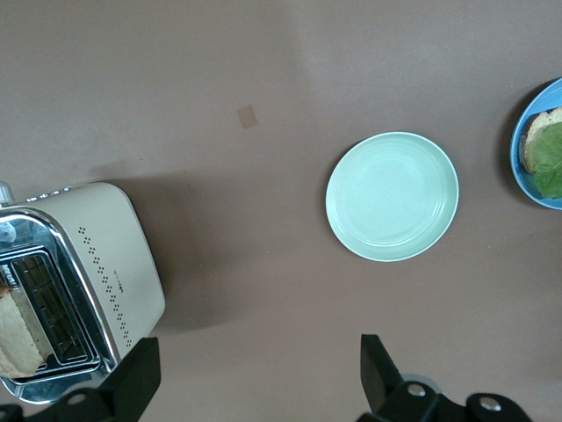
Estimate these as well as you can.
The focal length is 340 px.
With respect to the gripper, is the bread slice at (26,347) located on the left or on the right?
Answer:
left
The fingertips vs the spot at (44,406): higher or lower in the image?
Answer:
higher
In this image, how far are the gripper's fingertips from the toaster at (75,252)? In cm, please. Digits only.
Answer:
30.8
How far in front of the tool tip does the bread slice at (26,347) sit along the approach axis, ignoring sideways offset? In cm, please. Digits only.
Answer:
21.2
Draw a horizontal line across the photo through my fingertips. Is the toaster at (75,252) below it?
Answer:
no
